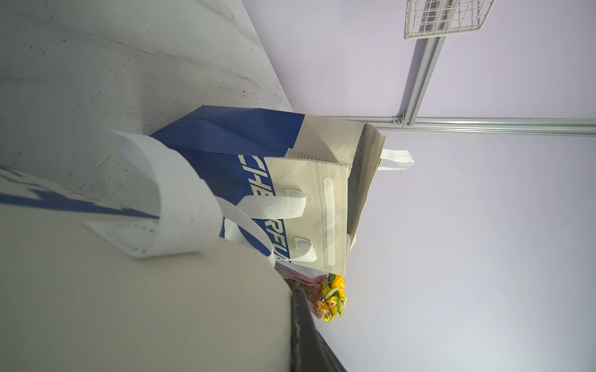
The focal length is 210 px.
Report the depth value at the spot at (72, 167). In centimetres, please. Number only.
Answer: 21.9
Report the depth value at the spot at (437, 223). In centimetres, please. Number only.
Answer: 60.5
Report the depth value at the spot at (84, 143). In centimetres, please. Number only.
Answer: 22.6
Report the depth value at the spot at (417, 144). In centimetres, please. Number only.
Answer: 68.0
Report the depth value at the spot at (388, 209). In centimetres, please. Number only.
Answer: 65.5
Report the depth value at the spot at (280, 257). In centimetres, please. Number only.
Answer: 31.7
